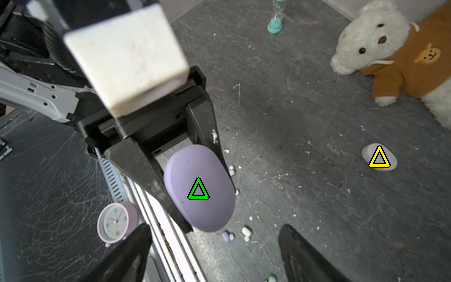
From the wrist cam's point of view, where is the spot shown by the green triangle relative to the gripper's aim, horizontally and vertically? left 1.0 centimeters and up 1.4 centimeters
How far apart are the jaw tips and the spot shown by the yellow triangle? 43.3 centimeters
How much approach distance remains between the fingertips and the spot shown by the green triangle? 2.0 centimeters
